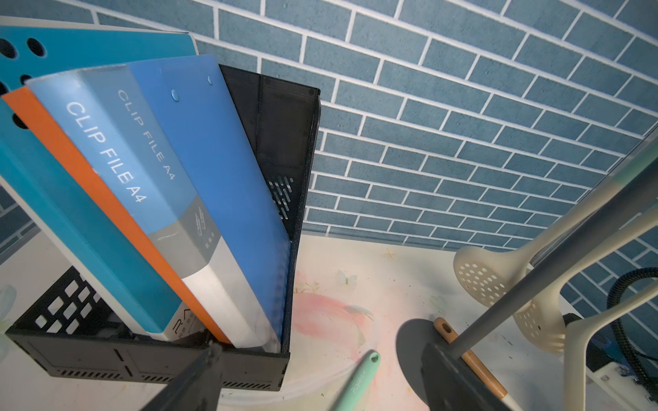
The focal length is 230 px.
Q: The black file box located at (277, 117) is how far from the camera?
A: 34.5 cm
Q: Which object, the surface at (527, 266) or the surface at (496, 212), has more distance to the camera?
A: the surface at (496, 212)
Q: What distance separates the surface at (516, 287) from the black file box located at (277, 117)?
A: 36.8 cm
